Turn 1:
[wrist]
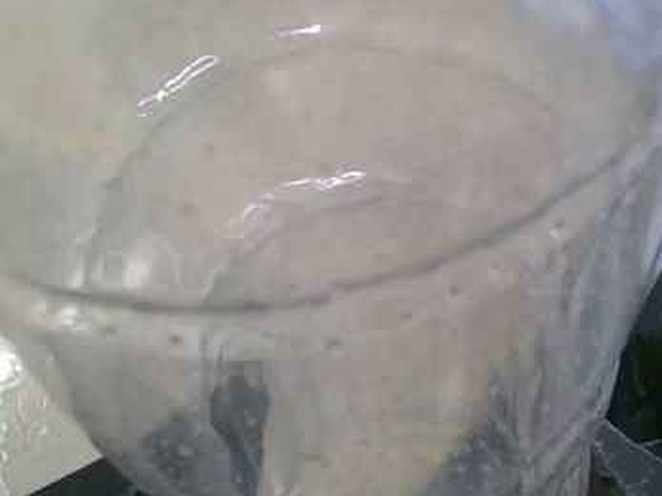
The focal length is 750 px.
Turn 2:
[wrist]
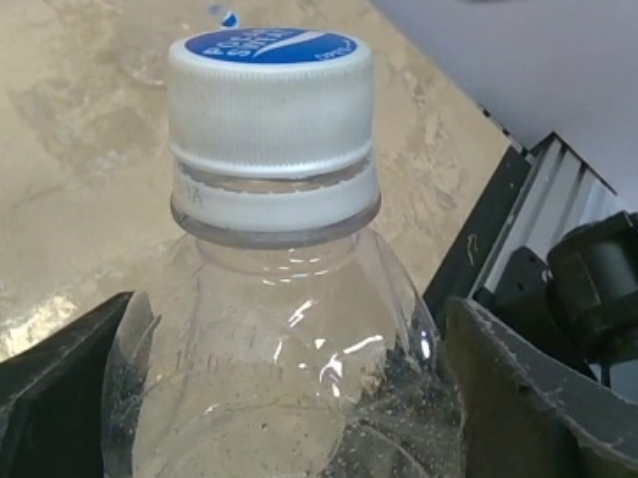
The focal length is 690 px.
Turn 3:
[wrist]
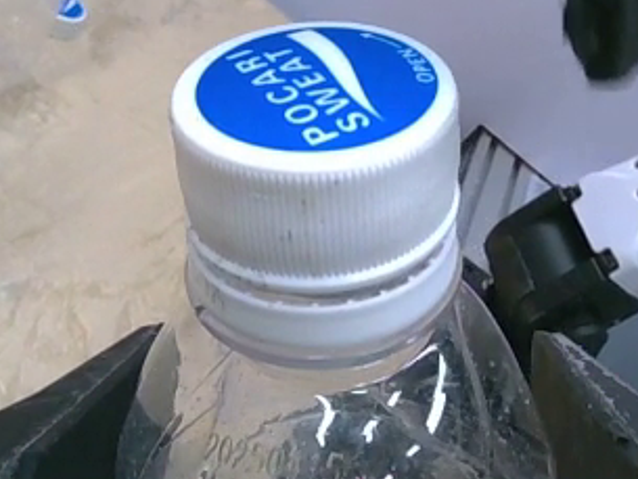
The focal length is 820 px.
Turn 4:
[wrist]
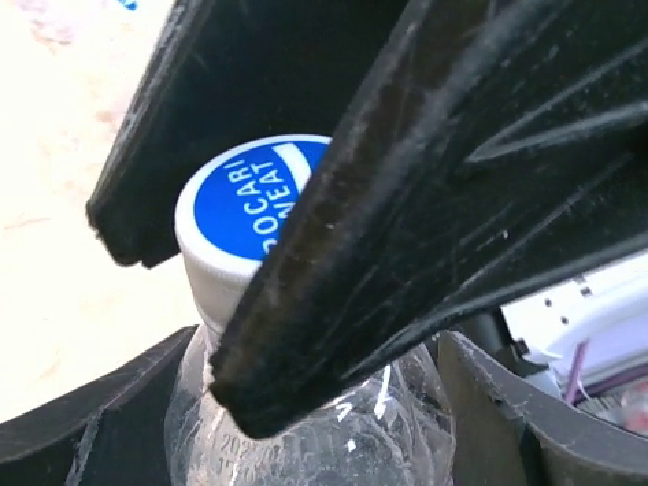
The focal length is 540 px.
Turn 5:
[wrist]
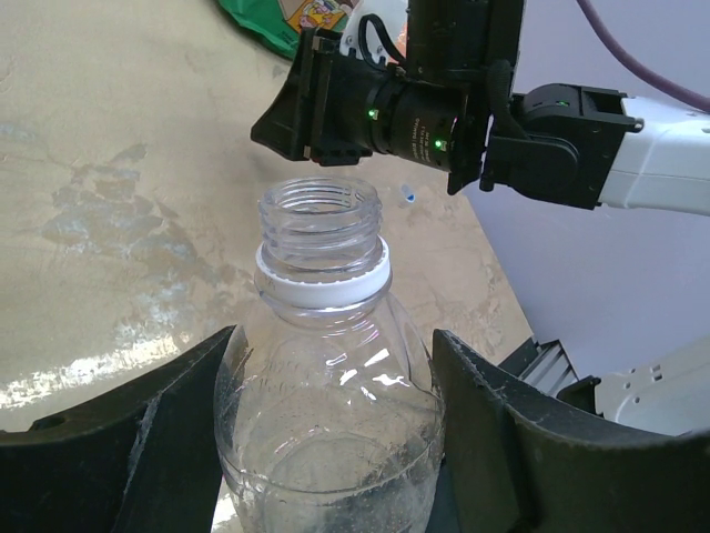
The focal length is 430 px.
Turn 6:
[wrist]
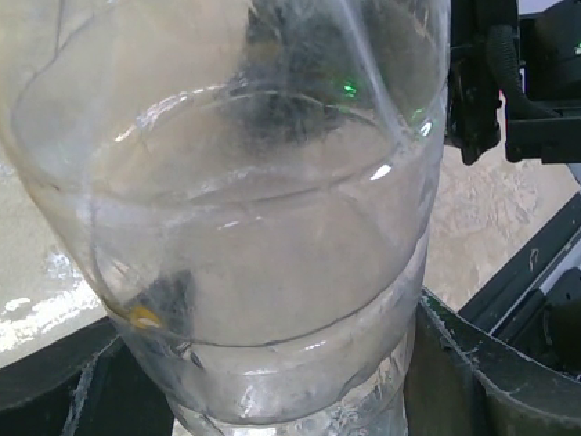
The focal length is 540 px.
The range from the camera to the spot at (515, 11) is 23.6 cm.
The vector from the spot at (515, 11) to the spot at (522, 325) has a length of 34.9 cm.
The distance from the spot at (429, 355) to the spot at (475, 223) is 46.2 cm.
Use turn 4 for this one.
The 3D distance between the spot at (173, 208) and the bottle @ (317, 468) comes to 5.1 cm.
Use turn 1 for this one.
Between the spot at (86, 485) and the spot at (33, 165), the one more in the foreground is the spot at (86, 485).
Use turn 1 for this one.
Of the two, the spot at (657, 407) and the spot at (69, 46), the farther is the spot at (657, 407).
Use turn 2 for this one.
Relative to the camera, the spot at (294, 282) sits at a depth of 9.9 cm.
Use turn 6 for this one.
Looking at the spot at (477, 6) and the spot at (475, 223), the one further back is the spot at (475, 223).
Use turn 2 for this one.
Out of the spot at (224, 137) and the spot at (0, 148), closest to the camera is the spot at (224, 137).
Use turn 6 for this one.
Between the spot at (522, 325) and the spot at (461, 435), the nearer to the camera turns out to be the spot at (461, 435).
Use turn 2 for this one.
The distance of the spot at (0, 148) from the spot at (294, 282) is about 36.6 cm.
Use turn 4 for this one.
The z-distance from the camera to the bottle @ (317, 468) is 9.3 cm.
